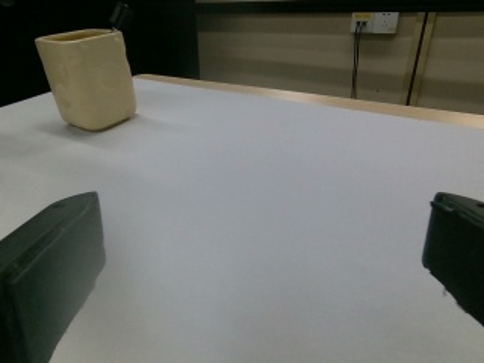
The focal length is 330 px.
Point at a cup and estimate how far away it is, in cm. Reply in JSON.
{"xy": [82, 55], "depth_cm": 36.4}
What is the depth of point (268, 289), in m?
0.19
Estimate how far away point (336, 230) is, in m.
0.23
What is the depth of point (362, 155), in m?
0.32
